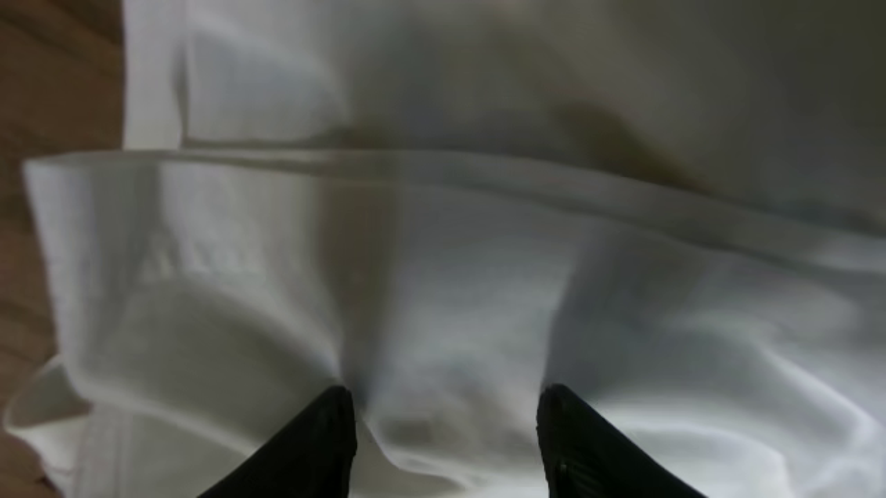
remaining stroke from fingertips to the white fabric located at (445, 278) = 0.7 cm
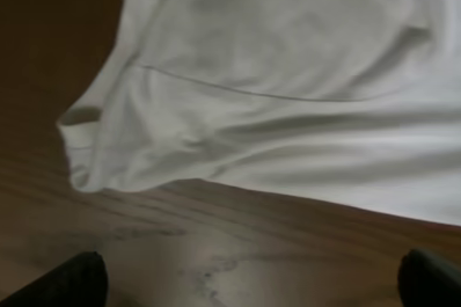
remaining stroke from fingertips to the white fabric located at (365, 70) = 15.7 cm
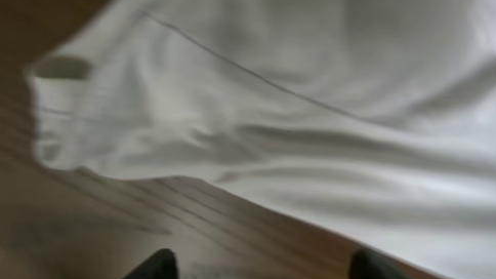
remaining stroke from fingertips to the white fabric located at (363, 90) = 9.0 cm
